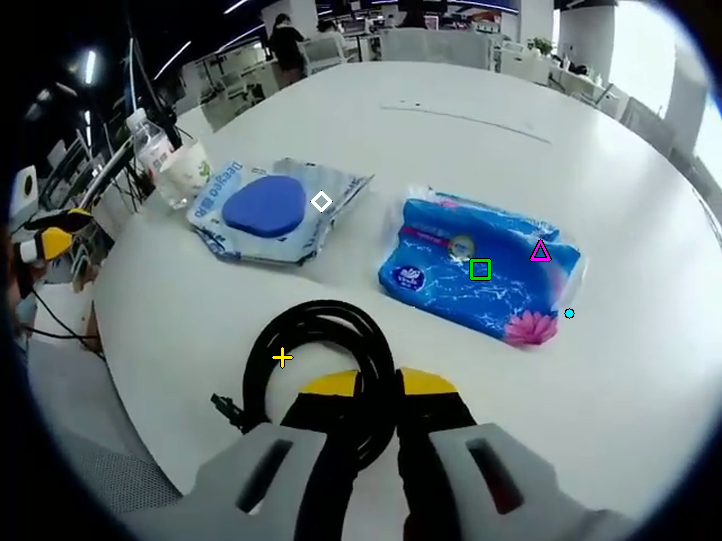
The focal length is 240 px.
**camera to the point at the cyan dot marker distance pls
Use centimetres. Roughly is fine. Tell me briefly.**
13 centimeters, roughly.

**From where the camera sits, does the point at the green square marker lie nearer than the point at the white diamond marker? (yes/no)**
yes

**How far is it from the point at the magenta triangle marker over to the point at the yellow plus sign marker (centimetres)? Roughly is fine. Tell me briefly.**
approx 19 centimeters

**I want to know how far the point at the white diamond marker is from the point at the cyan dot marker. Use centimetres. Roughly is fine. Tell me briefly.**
Around 23 centimeters, point to point.

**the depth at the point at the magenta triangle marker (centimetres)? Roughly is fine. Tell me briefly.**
Around 13 centimeters.

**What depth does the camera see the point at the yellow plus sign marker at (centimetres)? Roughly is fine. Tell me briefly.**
Around 14 centimeters.

